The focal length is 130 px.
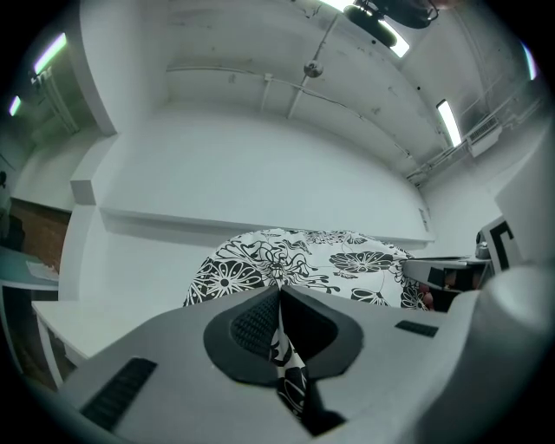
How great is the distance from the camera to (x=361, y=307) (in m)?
0.062

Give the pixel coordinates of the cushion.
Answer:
[303, 261]

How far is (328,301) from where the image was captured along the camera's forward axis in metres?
0.074

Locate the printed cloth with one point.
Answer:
(282, 325)
